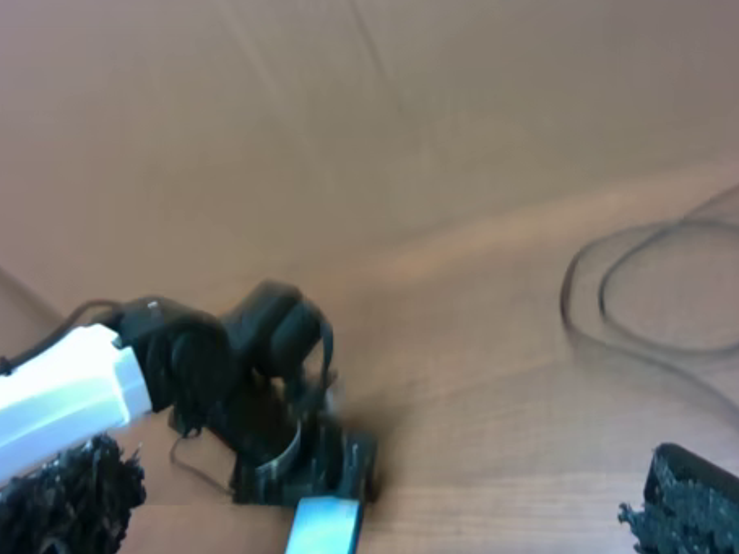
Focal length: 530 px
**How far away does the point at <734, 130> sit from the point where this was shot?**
58.2 cm.

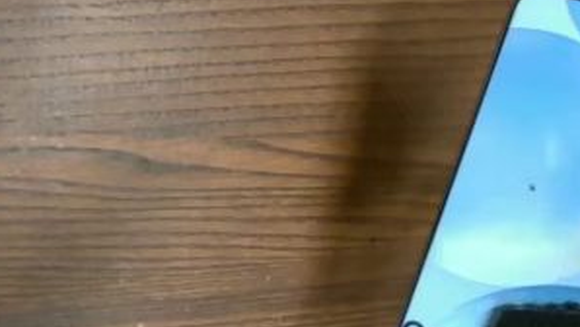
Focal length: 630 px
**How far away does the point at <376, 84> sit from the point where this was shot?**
32.9 cm.

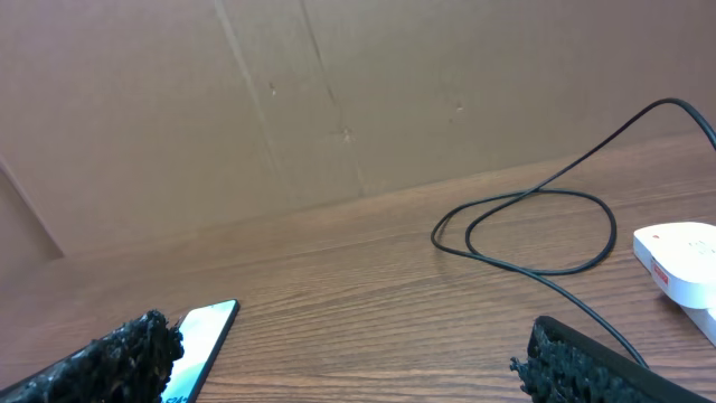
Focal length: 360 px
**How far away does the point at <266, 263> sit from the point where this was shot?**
55.5 cm.

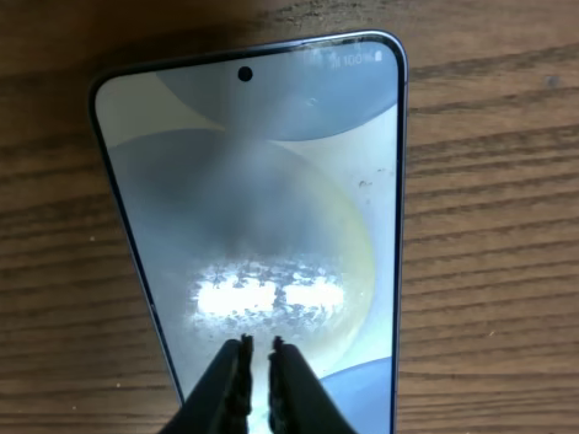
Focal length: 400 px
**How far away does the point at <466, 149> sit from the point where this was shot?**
11.5 cm.

